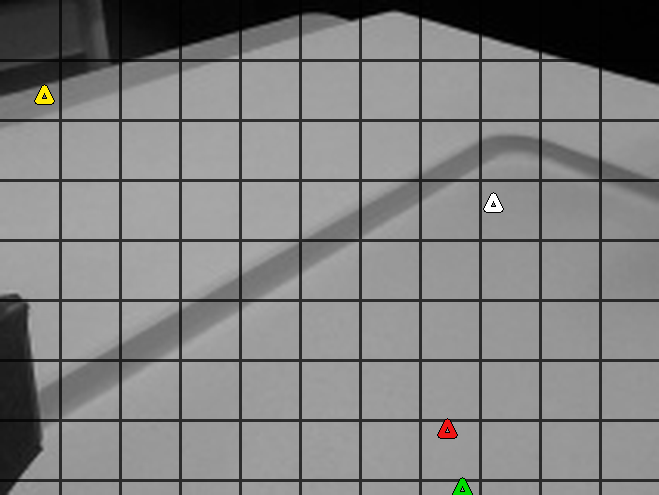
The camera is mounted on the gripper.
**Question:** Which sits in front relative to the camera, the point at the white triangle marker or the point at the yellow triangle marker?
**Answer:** The point at the white triangle marker

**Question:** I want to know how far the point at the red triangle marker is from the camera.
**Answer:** 9.3 inches

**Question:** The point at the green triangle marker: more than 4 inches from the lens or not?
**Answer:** Yes

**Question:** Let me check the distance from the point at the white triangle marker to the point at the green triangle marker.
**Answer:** 7.4 inches

